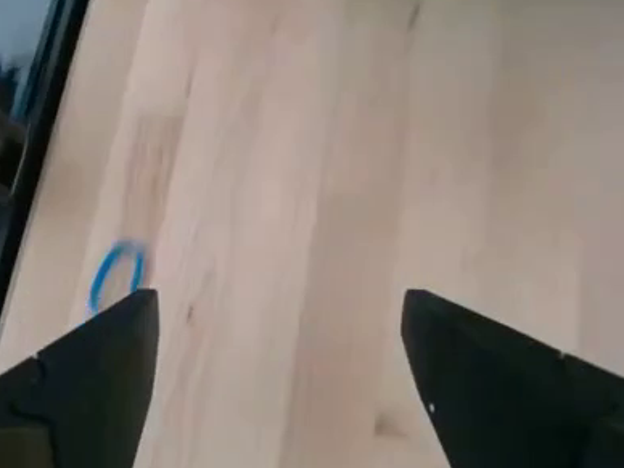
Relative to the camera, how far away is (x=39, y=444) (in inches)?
2.07

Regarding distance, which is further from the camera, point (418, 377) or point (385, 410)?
point (385, 410)

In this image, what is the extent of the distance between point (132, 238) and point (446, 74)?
8.56 inches

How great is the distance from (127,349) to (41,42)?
1.171 ft

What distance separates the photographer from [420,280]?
0.30 metres

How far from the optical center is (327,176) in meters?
0.32

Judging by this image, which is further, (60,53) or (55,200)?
(60,53)

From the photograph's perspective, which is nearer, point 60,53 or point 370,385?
point 370,385

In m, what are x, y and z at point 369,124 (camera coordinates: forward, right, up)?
(0.325, 0.033, 0.067)

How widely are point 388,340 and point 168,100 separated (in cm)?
20.6

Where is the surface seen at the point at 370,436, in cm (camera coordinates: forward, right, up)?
(28.1, 2.9, -10.6)

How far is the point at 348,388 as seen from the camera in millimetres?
288

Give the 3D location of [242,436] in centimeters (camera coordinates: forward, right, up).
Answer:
(28.4, -3.9, -11.1)

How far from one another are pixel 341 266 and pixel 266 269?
0.143ft

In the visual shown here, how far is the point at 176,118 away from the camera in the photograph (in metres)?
0.34

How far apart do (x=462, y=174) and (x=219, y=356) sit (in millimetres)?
174

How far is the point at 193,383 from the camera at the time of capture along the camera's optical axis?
293 mm

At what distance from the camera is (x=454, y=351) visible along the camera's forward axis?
0.09 metres

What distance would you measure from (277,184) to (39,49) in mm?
207

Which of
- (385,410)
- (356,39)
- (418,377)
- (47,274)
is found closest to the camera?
(418,377)

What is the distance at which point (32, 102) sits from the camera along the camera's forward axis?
34.5 centimetres

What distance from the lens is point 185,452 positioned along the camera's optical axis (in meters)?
0.28

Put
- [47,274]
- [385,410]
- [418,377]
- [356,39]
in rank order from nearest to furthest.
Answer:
1. [418,377]
2. [385,410]
3. [47,274]
4. [356,39]
